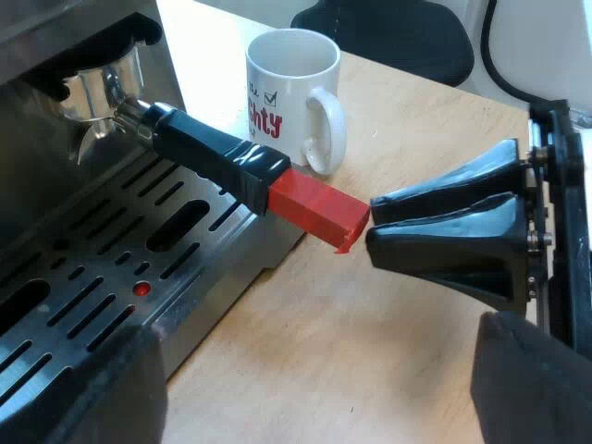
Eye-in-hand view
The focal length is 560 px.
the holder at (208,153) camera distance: 27.4 cm
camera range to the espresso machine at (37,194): 36.5 cm
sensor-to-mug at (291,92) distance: 45.7 cm
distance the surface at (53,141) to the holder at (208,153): 14.3 cm
